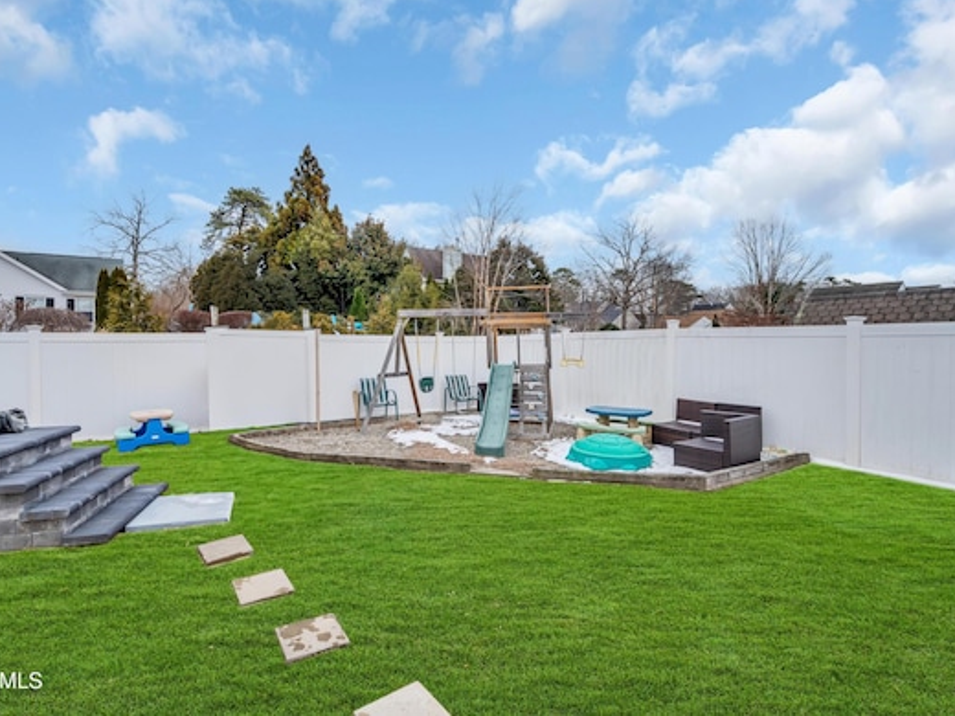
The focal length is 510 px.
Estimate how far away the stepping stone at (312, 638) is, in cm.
240.2
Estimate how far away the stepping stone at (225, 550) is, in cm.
347.7
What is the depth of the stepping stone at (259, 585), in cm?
293.4
